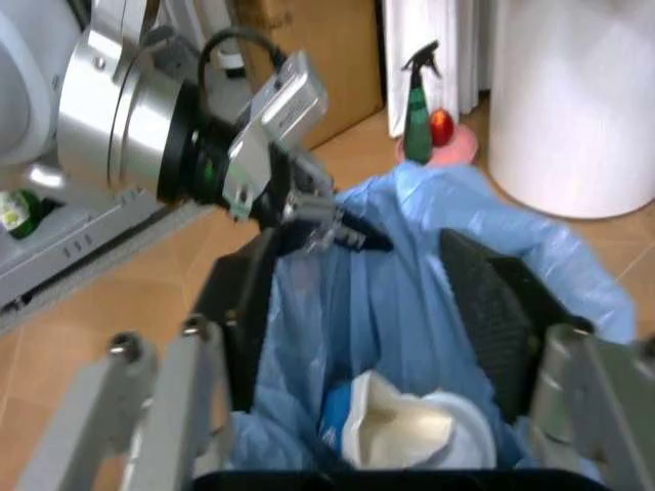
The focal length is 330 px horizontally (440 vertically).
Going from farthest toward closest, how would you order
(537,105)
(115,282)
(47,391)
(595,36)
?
(115,282) → (47,391) → (537,105) → (595,36)

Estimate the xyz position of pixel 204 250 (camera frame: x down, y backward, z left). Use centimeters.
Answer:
(0.7, -91.4, 33.9)

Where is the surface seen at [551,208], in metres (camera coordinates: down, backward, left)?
(-0.060, -0.683, -0.467)

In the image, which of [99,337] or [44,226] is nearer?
[99,337]

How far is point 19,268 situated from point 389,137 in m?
1.069

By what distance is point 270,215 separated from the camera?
0.227 metres

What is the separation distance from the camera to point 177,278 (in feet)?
2.845

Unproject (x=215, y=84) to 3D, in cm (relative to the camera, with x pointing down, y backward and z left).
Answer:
(-59.7, -161.3, 54.4)

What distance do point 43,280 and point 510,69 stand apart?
121.2 cm

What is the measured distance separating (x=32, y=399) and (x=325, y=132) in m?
0.922

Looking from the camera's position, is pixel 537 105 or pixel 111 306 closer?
pixel 537 105

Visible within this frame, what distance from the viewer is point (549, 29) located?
0.553m

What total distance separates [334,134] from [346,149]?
77 mm

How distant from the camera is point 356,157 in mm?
1012

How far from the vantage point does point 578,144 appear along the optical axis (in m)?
0.601

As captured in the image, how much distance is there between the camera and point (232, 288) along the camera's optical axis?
0.271ft

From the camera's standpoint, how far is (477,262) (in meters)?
0.092

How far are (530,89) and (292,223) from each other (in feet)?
1.974

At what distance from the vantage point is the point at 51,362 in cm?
78.9

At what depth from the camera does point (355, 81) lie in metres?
1.060

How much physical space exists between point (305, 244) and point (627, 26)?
578 mm

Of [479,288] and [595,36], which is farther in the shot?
[595,36]

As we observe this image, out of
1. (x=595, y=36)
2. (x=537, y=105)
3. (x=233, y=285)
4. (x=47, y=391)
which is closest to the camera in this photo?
(x=233, y=285)
